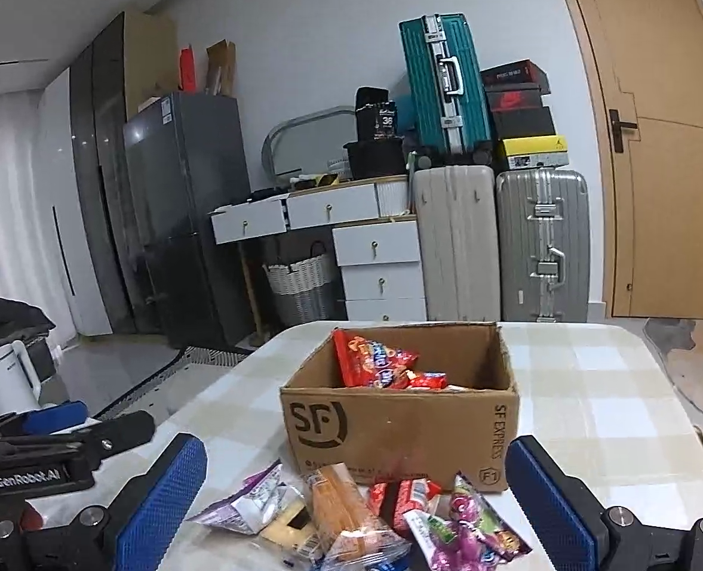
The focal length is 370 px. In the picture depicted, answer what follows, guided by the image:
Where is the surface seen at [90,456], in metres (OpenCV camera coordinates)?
(-0.118, 0.071, 0.120)

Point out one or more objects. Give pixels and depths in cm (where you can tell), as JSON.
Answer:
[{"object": "checked table", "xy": [596, 390], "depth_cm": 37.9}, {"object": "white kettle", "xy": [11, 378]}, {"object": "brown SF cardboard box", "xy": [399, 432], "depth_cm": 27.5}]

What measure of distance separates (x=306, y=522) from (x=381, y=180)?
1.324 metres

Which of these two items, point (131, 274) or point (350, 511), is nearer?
point (350, 511)

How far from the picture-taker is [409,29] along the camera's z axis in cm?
119.8

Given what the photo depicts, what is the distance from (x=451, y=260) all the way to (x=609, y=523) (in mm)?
1351

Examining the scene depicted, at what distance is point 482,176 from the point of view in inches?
48.65

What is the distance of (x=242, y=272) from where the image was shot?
1937 mm

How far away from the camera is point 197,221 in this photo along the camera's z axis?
1774 millimetres

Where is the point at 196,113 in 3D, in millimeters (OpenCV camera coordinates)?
(-836, -972, 1732)

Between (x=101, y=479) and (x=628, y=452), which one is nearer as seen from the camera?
(x=628, y=452)

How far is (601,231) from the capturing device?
150.5cm

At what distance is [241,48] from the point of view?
1.937 metres

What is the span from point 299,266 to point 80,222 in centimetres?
213.4

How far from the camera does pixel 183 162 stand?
170.1 centimetres

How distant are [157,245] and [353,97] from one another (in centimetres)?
137.6

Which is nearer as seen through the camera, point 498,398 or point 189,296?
point 498,398

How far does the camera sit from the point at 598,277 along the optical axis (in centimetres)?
156.5
